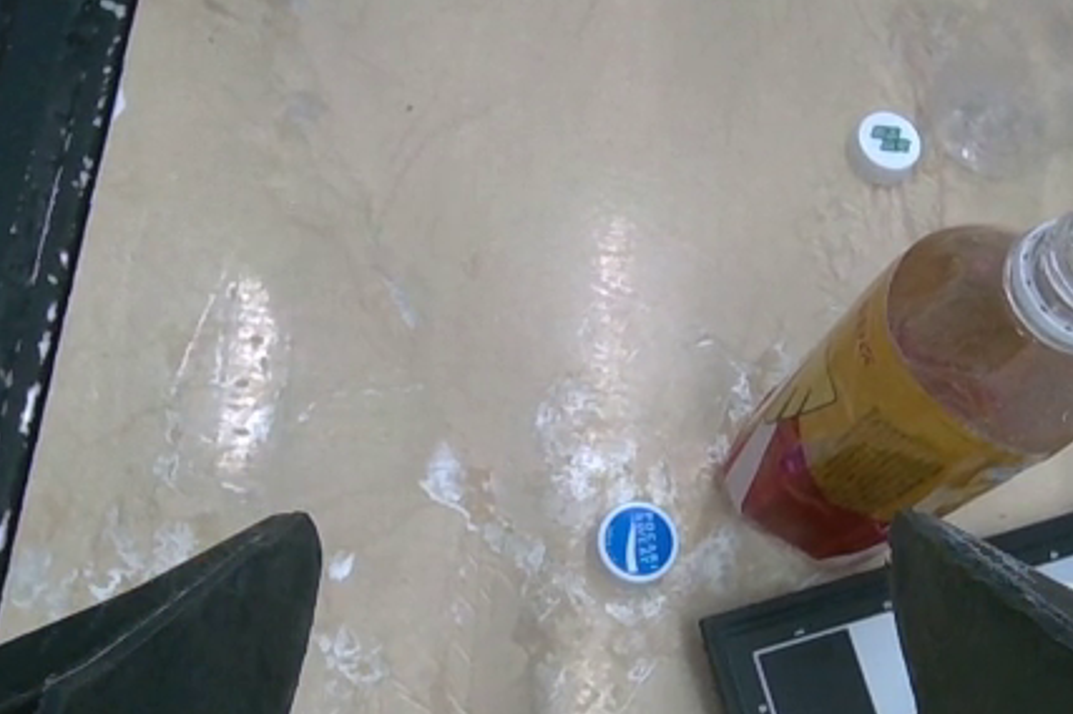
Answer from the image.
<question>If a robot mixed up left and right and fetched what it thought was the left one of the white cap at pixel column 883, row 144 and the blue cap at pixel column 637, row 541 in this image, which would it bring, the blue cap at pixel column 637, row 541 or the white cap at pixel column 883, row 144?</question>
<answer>the white cap</answer>
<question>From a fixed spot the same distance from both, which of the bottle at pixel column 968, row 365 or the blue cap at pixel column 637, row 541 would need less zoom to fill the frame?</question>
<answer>the bottle</answer>
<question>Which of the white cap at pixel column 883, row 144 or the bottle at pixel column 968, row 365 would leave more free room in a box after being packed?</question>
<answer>the white cap</answer>
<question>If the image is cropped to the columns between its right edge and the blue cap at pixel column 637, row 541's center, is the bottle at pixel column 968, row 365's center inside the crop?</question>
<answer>yes</answer>
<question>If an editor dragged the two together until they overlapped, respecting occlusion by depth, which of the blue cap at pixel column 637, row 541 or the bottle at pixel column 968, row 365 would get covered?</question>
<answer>the blue cap</answer>
